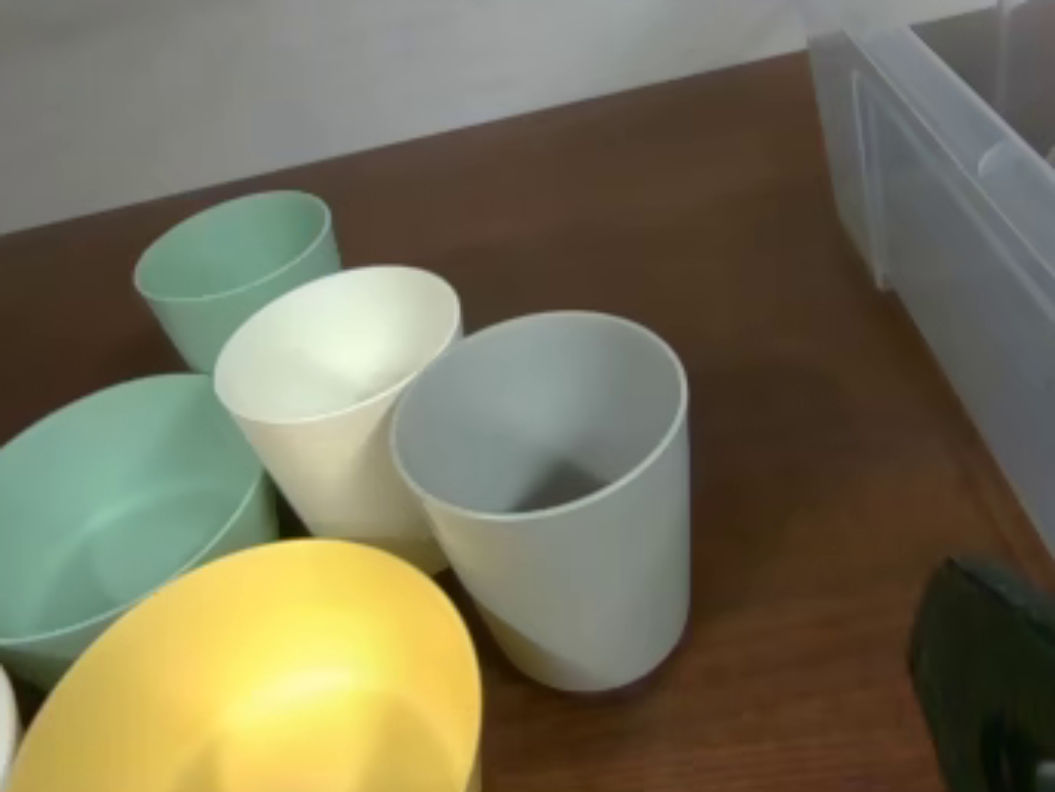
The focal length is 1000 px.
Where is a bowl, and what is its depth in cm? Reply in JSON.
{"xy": [274, 692], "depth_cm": 29.1}
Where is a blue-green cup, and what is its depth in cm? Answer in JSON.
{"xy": [253, 247], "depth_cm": 41.0}
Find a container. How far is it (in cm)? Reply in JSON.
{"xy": [1004, 4], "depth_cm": 41.2}
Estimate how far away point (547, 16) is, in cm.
59.2
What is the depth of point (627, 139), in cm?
55.4
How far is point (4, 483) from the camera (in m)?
0.355
